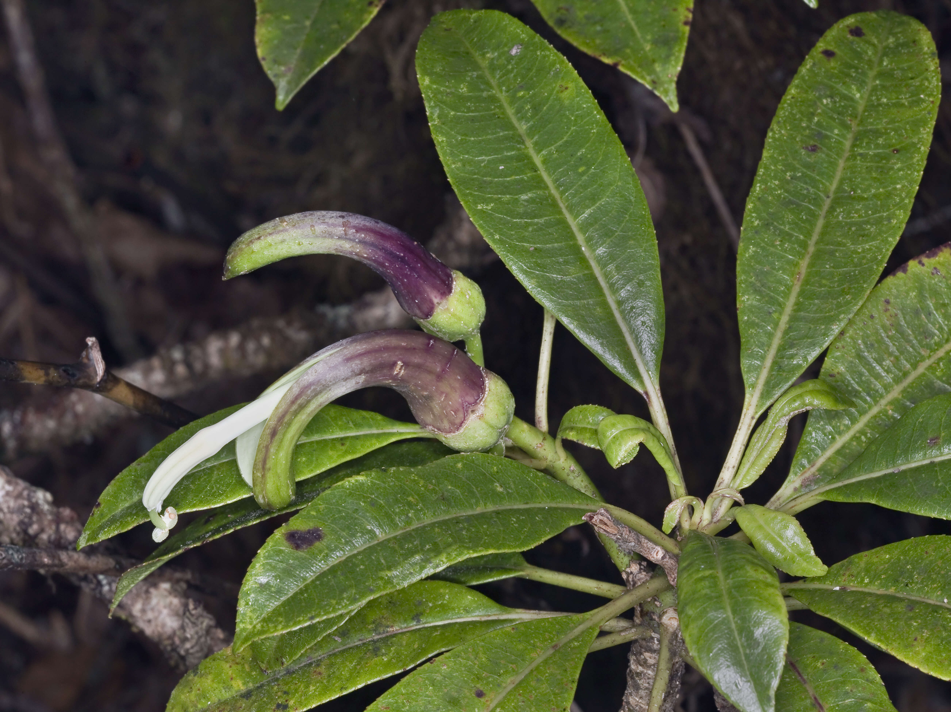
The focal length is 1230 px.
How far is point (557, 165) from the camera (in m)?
0.224
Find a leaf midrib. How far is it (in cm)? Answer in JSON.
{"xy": [812, 240], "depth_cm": 22.7}
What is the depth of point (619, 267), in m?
0.227
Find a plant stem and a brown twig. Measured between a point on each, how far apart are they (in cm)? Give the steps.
Plant stem: at (544, 371), depth ~ 23.1 cm
Brown twig: at (632, 542), depth ~ 20.8 cm
Gap in the image plane ~ 3.2 cm
Depth gap = 23.1 - 20.8 = 2.3 cm
Distance = sqrt(gap in the image plane**2 + depth gap**2) = sqrt(3.2**2 + 2.3**2) = 3.9 cm
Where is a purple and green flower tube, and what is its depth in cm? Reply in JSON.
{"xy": [398, 369], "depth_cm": 20.3}
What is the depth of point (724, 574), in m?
0.190
